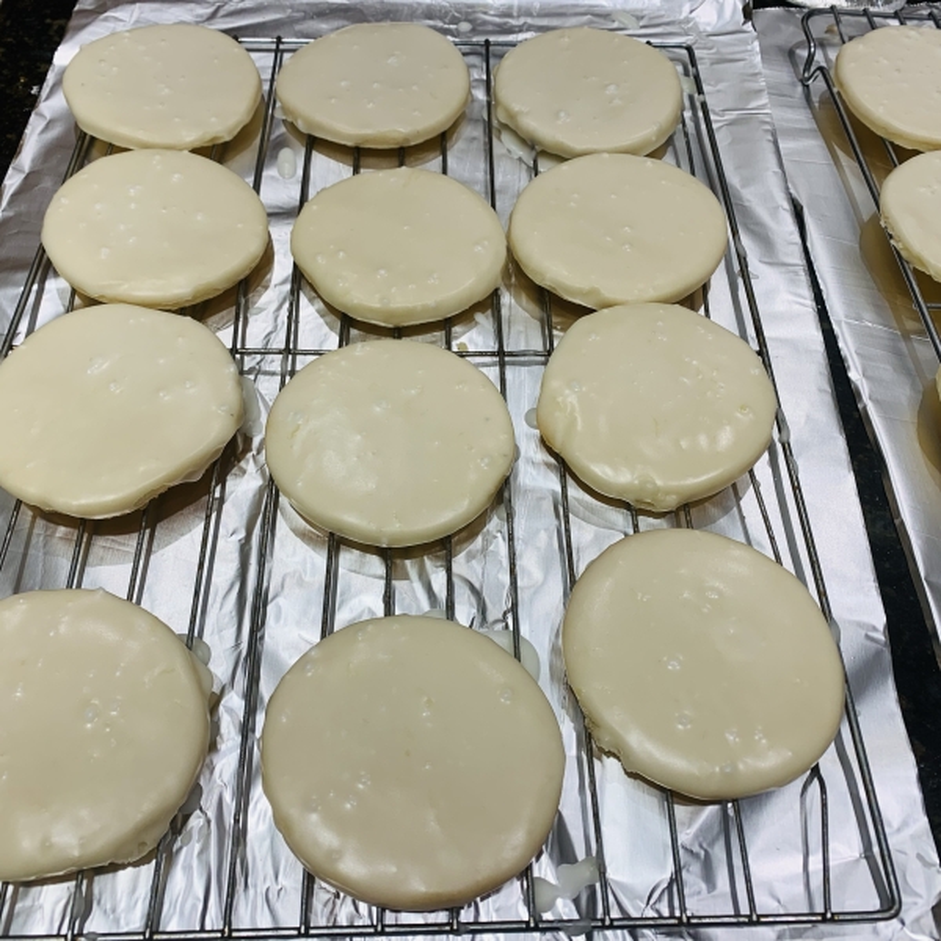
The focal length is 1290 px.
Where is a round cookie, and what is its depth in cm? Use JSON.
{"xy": [413, 764], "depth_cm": 35.1}
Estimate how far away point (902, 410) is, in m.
0.45
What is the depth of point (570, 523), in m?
0.42
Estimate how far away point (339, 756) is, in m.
0.35
